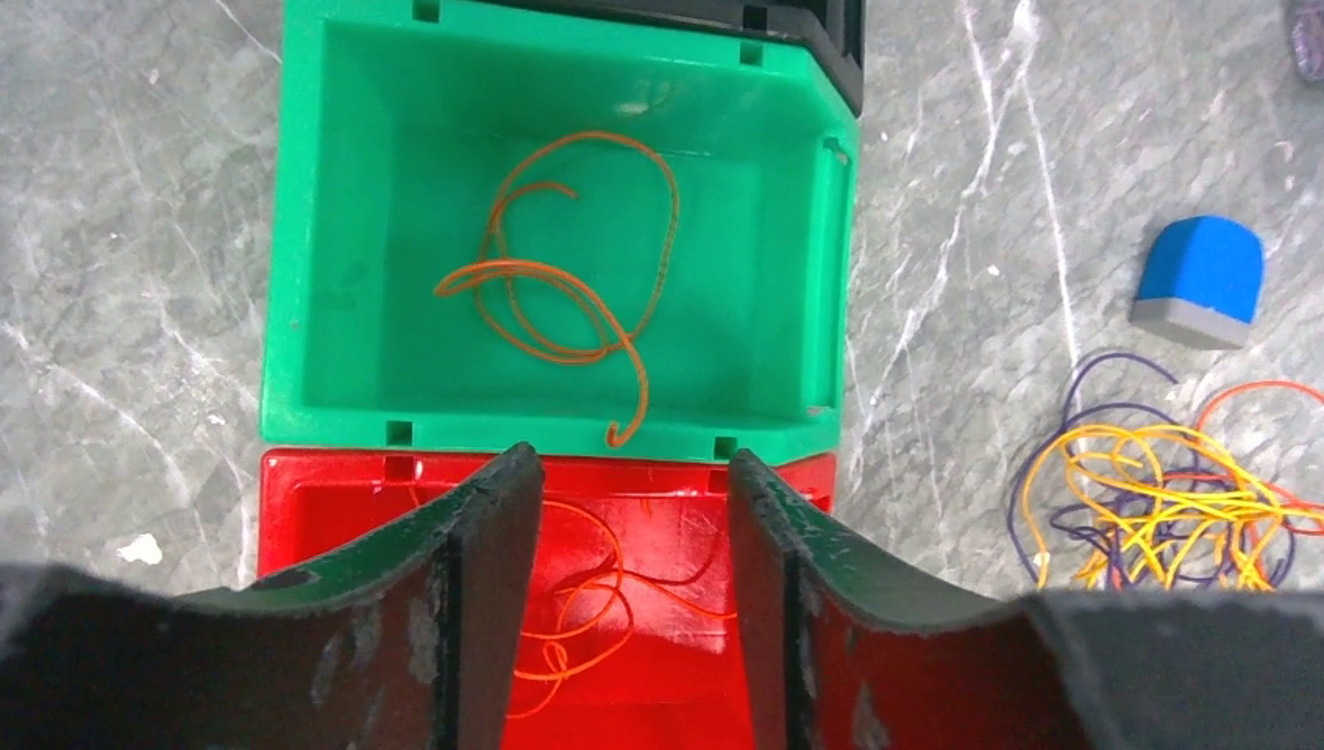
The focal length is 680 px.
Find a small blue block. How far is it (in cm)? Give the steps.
Position in the image: (1198, 297)
Opposite edges: (1184, 343), (1221, 217)
Size in the image = √((1221 - 1184)² + (343 - 217)²) = 131 px
Real size ≈ 5.5 cm
Distance = focal length · real size / size in the image = 680 · 5.5 / 131 = 28.5 cm
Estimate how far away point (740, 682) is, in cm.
27.7
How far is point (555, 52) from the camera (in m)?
0.183
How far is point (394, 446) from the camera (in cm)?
17.7
